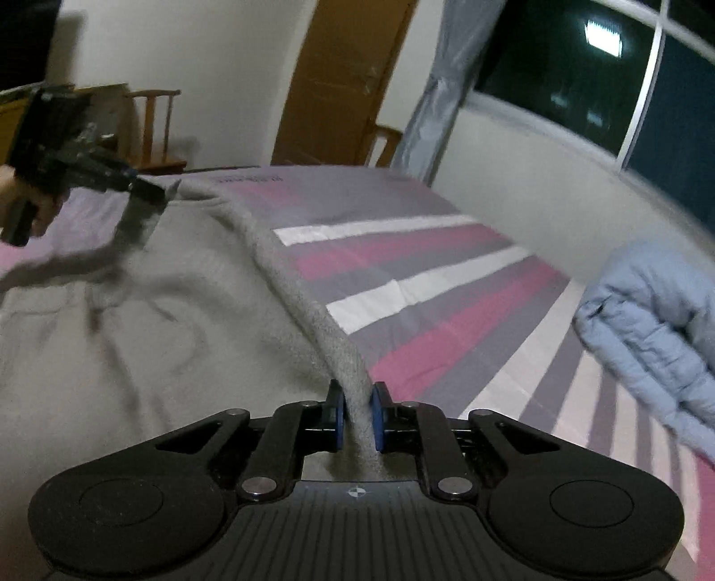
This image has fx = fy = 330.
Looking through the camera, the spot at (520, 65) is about 1.11 m away.
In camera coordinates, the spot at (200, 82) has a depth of 1.54 m.
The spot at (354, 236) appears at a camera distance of 0.61 m.
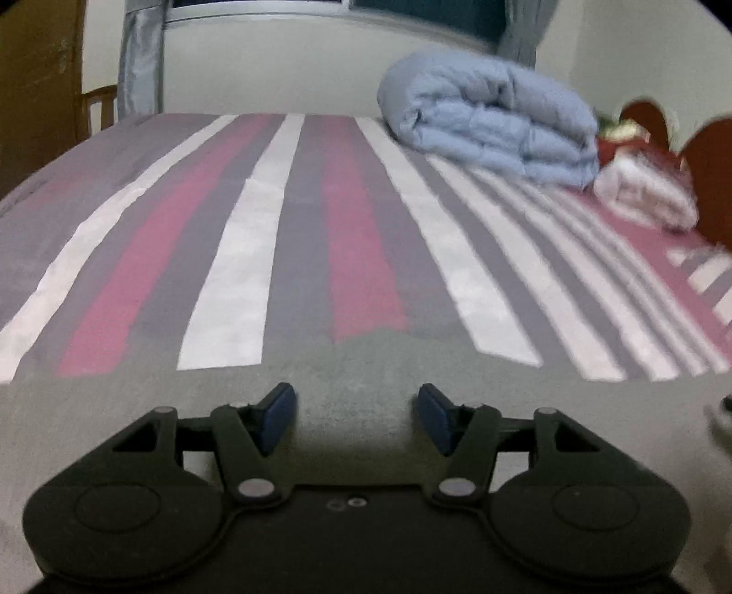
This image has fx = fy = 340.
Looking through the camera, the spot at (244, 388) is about 0.18 m away.
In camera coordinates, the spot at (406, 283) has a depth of 0.28 m.
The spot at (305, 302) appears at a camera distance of 0.24 m.
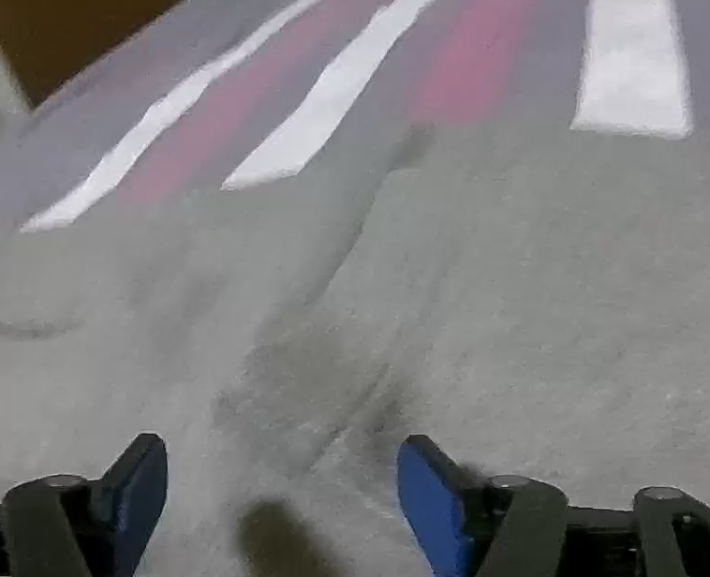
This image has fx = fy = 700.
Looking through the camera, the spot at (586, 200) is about 0.23 m away.
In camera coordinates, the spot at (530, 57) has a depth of 0.37 m.
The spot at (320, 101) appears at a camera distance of 0.43 m.
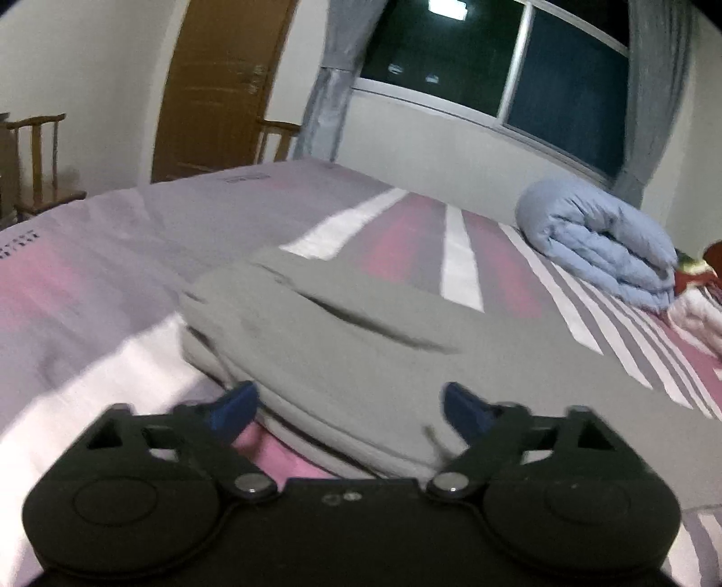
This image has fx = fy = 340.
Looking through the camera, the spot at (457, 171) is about 1.58 m away.
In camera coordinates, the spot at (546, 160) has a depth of 1.46 m.
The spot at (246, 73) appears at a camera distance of 1.48 m.
